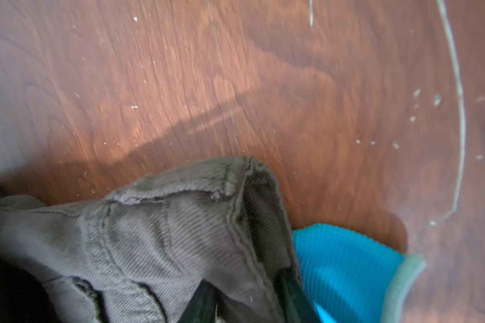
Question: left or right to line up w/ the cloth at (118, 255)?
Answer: The cloth at (118, 255)? left.

